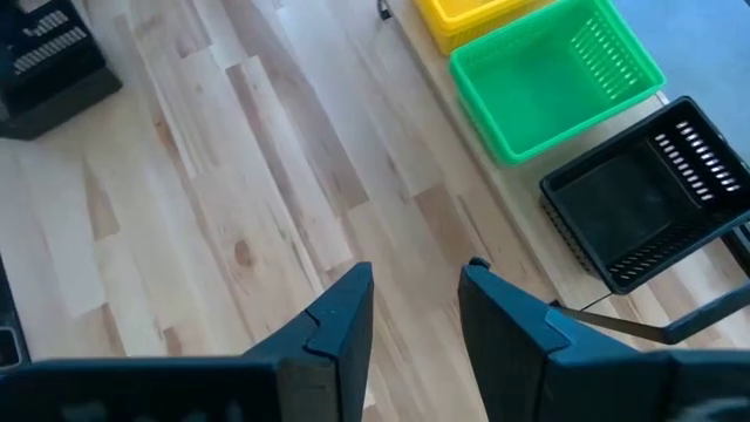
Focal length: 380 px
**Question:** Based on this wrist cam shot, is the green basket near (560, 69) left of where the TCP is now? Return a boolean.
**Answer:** False

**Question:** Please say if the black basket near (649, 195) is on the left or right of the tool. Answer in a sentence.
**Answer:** The lateral correction needed for the black basket near (649, 195) is to the right.

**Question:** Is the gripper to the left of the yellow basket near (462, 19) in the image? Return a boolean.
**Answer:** True

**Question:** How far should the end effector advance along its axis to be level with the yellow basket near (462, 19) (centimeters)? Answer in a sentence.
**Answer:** Moving straight along its axis, the tool tip reaches the level of the yellow basket near (462, 19) after 29.3cm.

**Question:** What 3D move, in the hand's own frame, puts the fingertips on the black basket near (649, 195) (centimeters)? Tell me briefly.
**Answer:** It's 25.5cm right, 5.9cm down and 25.9cm forward in the gripper's frame.

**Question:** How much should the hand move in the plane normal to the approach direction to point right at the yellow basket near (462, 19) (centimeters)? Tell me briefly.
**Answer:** It's 6.4cm right and 10.0cm up.

